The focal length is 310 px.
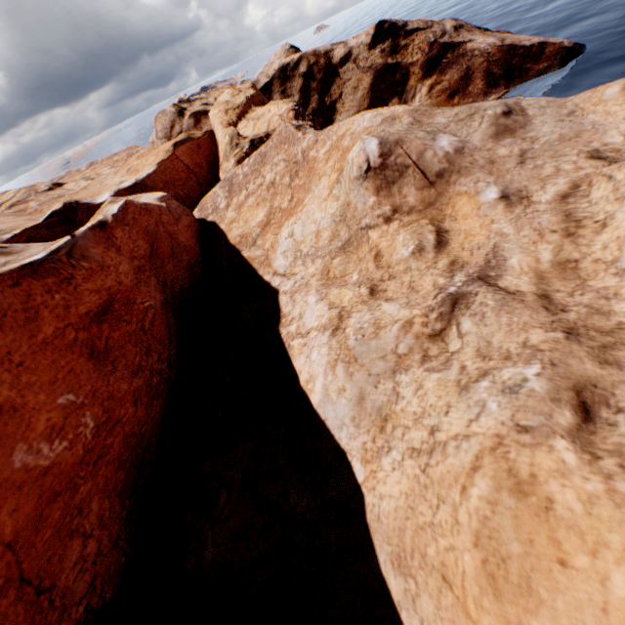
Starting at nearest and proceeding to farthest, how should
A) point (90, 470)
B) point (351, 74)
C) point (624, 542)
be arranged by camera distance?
point (624, 542) → point (90, 470) → point (351, 74)

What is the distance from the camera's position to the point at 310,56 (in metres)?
37.8

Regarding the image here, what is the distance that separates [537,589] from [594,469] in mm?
2397

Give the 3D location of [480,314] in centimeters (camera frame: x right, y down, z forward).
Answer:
(487, 7, 903)

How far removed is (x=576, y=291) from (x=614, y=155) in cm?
554

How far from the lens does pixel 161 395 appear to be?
12656mm

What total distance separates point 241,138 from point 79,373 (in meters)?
27.0

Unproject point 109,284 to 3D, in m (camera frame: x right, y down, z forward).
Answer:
(-7.18, -0.99, 11.08)

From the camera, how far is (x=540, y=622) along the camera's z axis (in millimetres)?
5480

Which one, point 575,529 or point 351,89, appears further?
point 351,89

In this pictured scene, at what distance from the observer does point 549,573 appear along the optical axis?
5609 mm

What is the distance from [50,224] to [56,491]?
2522cm

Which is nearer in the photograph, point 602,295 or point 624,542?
point 624,542

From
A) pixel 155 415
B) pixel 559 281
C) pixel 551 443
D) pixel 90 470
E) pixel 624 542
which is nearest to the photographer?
pixel 624 542

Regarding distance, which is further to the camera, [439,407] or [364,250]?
[364,250]

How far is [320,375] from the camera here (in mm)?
10797

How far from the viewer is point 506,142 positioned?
1212 cm

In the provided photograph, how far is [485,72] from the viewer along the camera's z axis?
111 feet

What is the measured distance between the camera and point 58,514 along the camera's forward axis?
7.62 meters

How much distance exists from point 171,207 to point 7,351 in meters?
14.3

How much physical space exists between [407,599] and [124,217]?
16.4m

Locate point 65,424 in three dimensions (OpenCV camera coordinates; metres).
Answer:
(-6.26, 2.84, 7.94)

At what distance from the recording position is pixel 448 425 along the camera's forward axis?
7.60 meters
